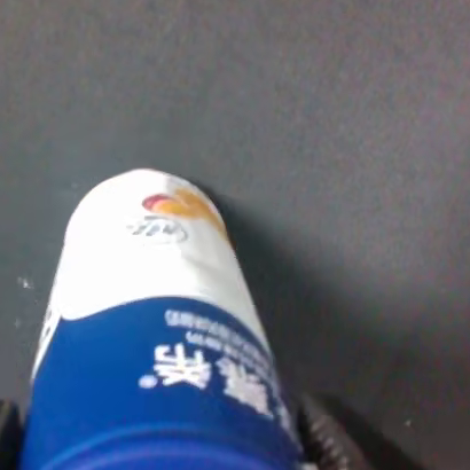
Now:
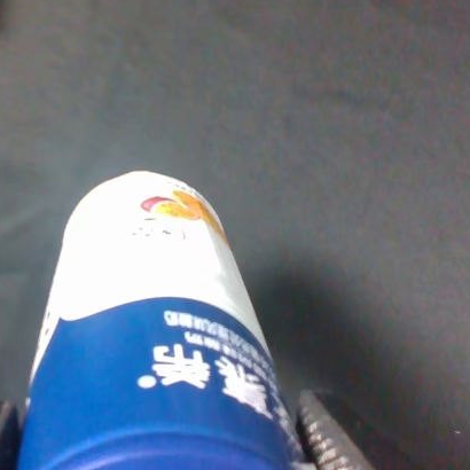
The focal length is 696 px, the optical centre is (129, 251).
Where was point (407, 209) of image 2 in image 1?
[372, 138]
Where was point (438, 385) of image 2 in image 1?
[398, 369]
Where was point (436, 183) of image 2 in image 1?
[415, 100]
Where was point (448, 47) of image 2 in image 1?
out of view
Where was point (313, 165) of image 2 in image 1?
[239, 76]
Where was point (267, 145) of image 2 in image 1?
[170, 45]
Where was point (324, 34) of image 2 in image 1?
out of view
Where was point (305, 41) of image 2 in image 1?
out of view
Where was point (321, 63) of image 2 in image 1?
out of view
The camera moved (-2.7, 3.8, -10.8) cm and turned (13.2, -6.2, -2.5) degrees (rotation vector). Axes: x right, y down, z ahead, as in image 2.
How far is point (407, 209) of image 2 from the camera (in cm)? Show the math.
In image 1: (372, 138)
Lens distortion: small
Corrected for the turn = (372, 138) rotated by (-13.2, 6.2, 2.5) degrees = (459, 311)
Disparity in y = 311 - 209 = 102 px
Pixels from centre = 311 - 251 = 60 px
Depth = (focal length * move down - pixels from centre * move ahead) / disparity = (696 * 3.8 - 60 * (-10.8)) / 102 = (2644.8 - (-648)) / 102 = 3292.8 / 102 = 32.3 cm
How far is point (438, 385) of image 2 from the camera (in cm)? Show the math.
In image 1: (398, 369)
Lens distortion: small
Corrected for the turn = (398, 369) rotated by (-13.2, 6.2, 2.5) degrees = (503, 571)
Disparity in y = 571 - 385 = 186 px
Pixels from centre = 571 - 251 = 320 px
Depth = (focal length * move down - pixels from centre * move ahead) / disparity = (696 * 3.8 - 320 * (-10.8)) / 186 = (2644.8 - (-3456)) / 186 = 6100.8 / 186 = 32.8 cm
